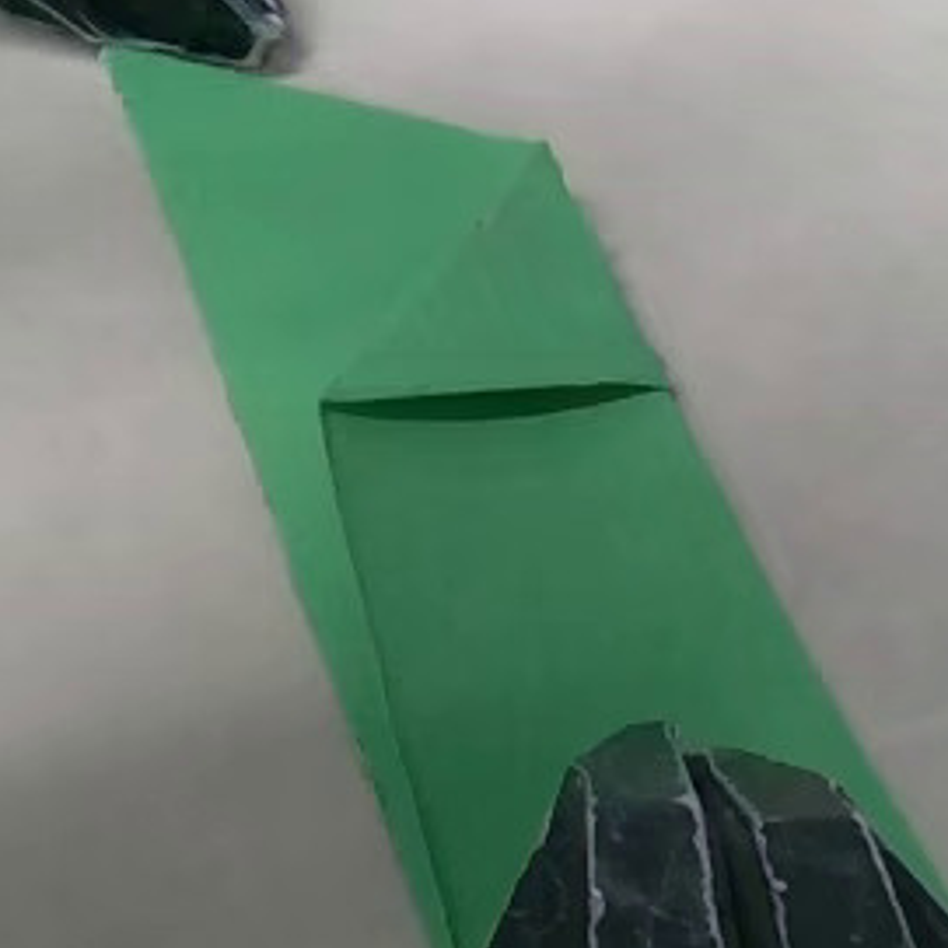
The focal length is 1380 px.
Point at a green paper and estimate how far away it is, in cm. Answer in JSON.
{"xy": [522, 571], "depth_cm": 11.5}
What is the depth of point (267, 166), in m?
0.140
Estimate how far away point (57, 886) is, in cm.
9.5
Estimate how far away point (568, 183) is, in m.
0.140
